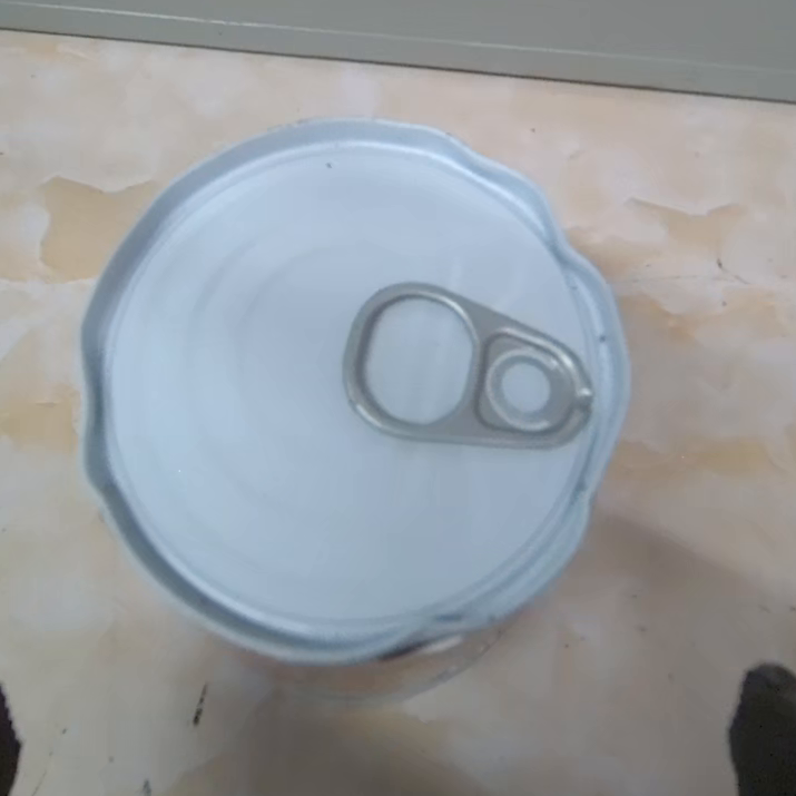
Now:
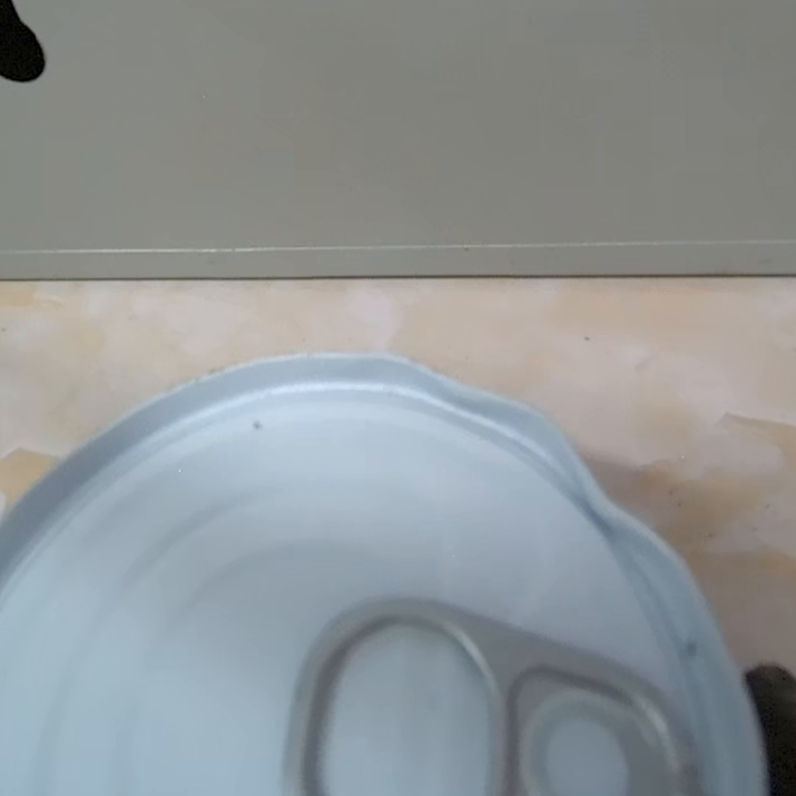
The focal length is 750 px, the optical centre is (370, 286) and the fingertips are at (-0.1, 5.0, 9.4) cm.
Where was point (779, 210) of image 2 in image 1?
[706, 36]
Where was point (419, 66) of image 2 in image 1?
out of view
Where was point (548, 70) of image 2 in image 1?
out of view
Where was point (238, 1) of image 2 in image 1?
out of view
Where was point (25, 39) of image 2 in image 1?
out of view
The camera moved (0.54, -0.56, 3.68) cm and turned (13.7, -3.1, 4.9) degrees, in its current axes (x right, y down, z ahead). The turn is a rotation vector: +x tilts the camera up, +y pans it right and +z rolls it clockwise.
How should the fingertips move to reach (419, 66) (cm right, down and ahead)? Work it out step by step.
In image 1: out of view, so can't triangulate
Depth by eye ≈ 15.1 cm
Right of the camera ≈ 1.0 cm
Down from the camera ≈ -4.1 cm
Offset = (right, down, depth) − fingertips = (1.0, -4.1, 15.1) − (-0.1, 5.0, 9.4) = (1.1, -9.1, 5.7) cm
Would closing now pinch that exact spot? no
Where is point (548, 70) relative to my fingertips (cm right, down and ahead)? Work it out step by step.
In image 1: out of view, so can't triangulate
Depth by eye ≈ 15.1 cm
Right of the camera ≈ 3.6 cm
Down from the camera ≈ -4.1 cm
Offset = (right, down, depth) − fingertips = (3.6, -4.1, 15.1) − (-0.1, 5.0, 9.4) = (3.7, -9.1, 5.7) cm
Would closing now pinch that exact spot? no
